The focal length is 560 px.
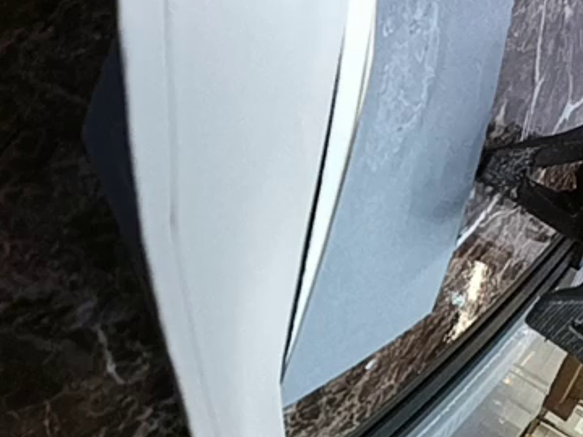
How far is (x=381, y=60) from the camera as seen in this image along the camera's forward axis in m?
0.131

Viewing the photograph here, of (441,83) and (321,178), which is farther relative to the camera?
(441,83)

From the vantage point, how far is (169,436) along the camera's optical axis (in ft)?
0.445

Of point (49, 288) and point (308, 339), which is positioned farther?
point (308, 339)

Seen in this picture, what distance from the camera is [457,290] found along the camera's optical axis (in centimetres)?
25.1

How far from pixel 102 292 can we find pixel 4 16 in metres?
0.054

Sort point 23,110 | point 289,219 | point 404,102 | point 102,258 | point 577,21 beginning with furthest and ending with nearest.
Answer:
point 577,21, point 404,102, point 289,219, point 102,258, point 23,110

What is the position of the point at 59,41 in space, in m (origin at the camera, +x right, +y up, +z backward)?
(-0.034, 0.026, -0.075)

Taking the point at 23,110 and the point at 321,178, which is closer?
the point at 23,110

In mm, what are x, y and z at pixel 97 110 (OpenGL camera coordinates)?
(-31, 17, -85)

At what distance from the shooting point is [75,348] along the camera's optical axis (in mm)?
101

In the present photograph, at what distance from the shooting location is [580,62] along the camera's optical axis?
0.895 feet

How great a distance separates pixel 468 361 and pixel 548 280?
13.2 centimetres

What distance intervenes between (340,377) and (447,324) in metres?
0.090

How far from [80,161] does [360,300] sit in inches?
4.37

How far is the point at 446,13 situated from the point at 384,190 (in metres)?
0.053

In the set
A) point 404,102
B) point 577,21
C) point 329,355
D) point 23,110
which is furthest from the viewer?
point 577,21

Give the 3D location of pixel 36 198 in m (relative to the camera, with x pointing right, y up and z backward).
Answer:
(-0.041, 0.003, -0.082)

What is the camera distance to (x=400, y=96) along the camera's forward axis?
5.66 inches

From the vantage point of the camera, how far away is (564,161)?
0.204 metres

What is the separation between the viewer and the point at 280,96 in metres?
0.105

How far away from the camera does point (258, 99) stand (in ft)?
0.329
